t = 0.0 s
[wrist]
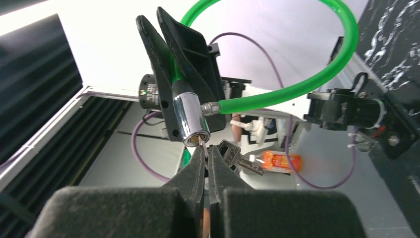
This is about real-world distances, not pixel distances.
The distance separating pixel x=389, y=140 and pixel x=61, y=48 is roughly 124.1 inches.
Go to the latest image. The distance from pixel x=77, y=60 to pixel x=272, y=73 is 30.0 inches.
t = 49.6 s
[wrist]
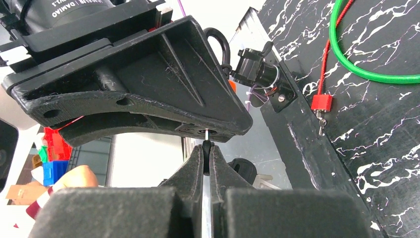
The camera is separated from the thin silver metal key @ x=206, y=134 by 5.8 inches.
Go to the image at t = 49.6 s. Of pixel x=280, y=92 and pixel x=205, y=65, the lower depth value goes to pixel x=205, y=65.
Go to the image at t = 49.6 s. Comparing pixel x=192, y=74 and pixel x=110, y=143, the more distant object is pixel x=110, y=143.
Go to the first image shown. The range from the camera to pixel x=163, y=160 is 120.7 inches.
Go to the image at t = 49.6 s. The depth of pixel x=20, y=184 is 74.1 inches.
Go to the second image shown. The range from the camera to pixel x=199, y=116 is 5.2 inches.
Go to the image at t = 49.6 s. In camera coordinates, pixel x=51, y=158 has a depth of 76.6 inches.
